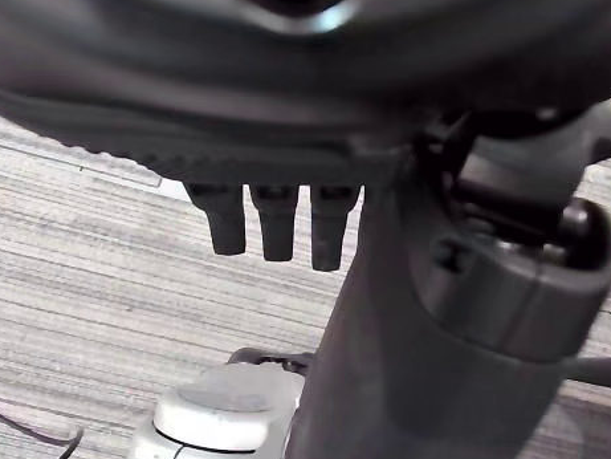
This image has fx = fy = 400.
Query: Can you tell how far the spot at pixel column 553, row 139 is from the camera?
A: 137 mm
B: 253 mm
C: 74 mm
D: 40 mm
Result: C
Query: Is the spot at pixel column 60, row 206 further back in the scene than the spot at pixel column 163, row 106?
A: Yes
B: No
Result: A
Query: what depth is the spot at pixel column 557, row 76 at
A: 300 mm
B: 138 mm
C: 64 mm
Result: C
Query: Give the depth of the spot at pixel column 349, row 360 relative to the camera.
A: 271 mm
B: 67 mm
C: 107 mm
D: 170 mm
Result: C
Query: Checking: how far is the spot at pixel column 237, row 357 from my camera right now?
A: 304 mm
B: 1118 mm
C: 583 mm
D: 2145 mm
Result: C
Query: How much distance separates the camera from the spot at pixel column 146, row 220?
A: 1049 mm
B: 649 mm
Result: B
Query: In three-dimensional space, how far apart are the spot at pixel column 557, row 76 and the spot at pixel column 146, row 220?
A: 440 mm
B: 297 mm
C: 653 mm
Result: C
